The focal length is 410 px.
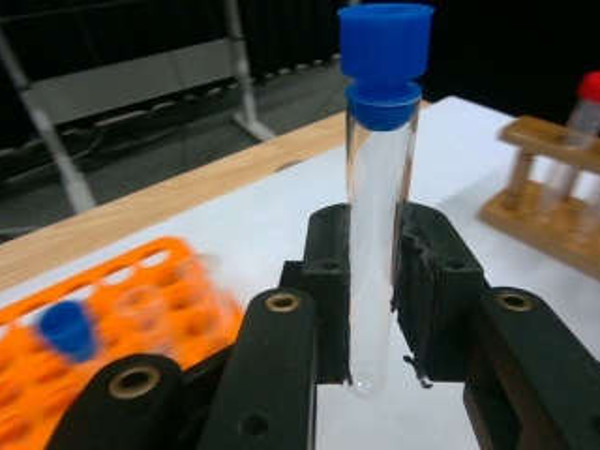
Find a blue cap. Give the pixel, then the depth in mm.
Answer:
[385, 104], 63 mm

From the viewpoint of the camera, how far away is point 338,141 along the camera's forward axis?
50.3cm

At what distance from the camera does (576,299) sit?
0.866 ft

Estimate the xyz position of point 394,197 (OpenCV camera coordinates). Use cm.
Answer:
(1.7, -0.5, 7.4)

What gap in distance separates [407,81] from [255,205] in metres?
0.32

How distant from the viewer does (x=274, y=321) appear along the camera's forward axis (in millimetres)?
67

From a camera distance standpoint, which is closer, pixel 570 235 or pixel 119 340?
pixel 119 340

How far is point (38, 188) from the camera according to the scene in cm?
164.0

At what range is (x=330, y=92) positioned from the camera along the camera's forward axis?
214.3 cm

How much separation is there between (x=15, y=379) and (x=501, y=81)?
1129 millimetres

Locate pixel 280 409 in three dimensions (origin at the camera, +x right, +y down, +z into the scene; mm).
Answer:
(-2, 23, 50)

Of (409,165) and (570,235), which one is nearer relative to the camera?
(409,165)

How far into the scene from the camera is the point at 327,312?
79mm

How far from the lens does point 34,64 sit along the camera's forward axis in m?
1.57

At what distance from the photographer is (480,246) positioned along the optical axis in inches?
12.28

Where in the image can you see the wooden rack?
(595, 254)

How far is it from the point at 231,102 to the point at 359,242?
217.9 cm

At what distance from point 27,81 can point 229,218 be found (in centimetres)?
133.5
